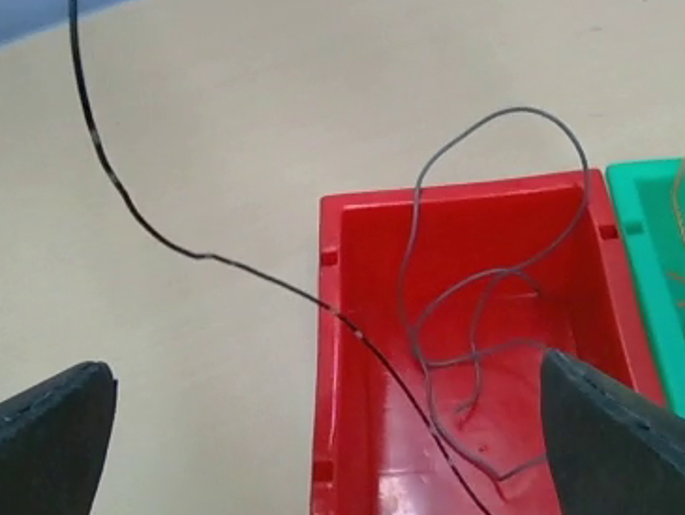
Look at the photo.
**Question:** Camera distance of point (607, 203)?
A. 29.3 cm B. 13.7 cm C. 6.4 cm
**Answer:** A

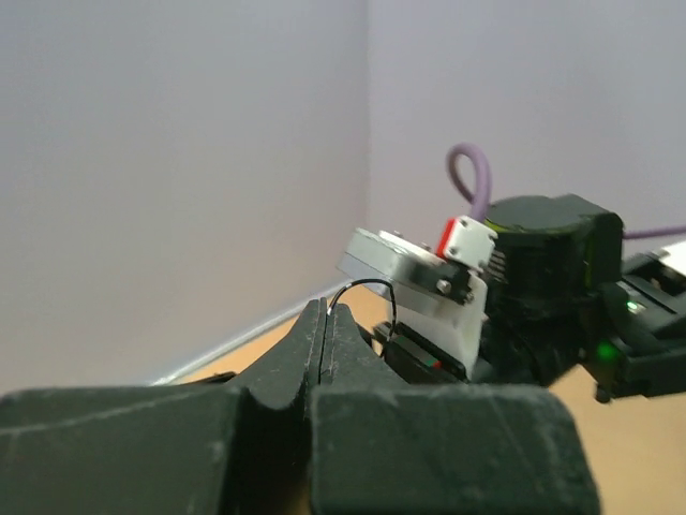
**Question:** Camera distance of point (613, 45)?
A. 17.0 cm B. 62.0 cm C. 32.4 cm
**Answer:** B

